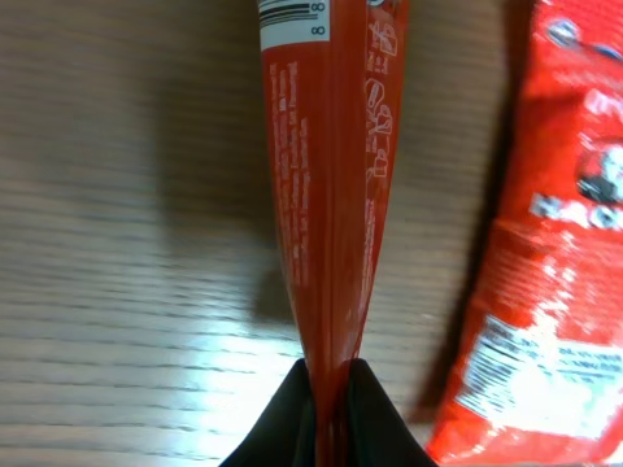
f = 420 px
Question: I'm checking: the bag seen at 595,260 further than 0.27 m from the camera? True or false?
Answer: false

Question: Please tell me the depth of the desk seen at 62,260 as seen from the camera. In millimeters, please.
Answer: Looks like 120 mm.

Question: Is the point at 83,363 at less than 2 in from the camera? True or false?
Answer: false

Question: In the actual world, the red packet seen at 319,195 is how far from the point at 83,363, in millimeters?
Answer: Roughly 97 mm in a straight line.

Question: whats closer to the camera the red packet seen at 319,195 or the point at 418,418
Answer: The red packet seen at 319,195, by the look of it.

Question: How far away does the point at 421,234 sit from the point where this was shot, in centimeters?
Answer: It's 13.5 cm away.

